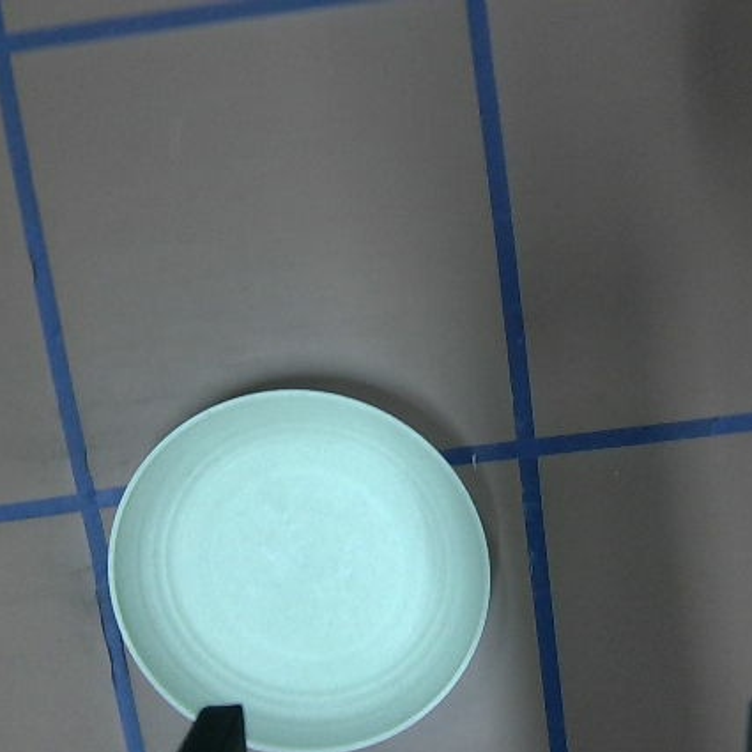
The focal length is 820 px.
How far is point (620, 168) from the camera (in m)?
0.42
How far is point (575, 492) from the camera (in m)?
0.44
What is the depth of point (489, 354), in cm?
43.4
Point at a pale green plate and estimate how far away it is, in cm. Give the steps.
Position in the image: (299, 561)
Edge pixels: (128, 490), (472, 652)
Size in pixels = sqrt((472 - 128)^2 + (652 - 490)^2) = 380 px
Actual size ≈ 19.9 cm
Distance = focal length * actual size / size in pixels = 820 * 19.9 / 380 = 42.9 cm
